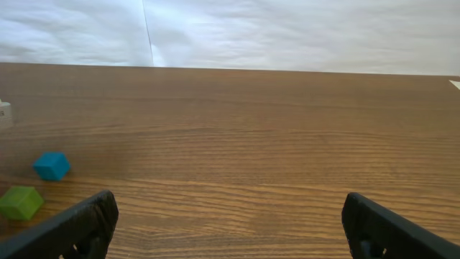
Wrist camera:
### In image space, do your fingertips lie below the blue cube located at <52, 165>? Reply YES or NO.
YES.

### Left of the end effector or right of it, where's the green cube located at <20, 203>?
For the green cube located at <20, 203>, it's left.

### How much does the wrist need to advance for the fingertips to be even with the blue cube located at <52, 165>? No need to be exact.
About 0.17 meters along the axis.

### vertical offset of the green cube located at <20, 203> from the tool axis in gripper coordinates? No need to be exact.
The TCP, moving up or down in the gripper frame to center on the green cube located at <20, 203>, needs to go 0.12 meters down.

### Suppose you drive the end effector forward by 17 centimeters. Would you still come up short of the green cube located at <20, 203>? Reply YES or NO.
NO

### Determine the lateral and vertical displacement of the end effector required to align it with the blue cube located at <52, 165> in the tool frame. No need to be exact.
To line the gripper up with the blue cube located at <52, 165> in its own frame, it should move 0.23 meters to the left and 0.11 meters down.

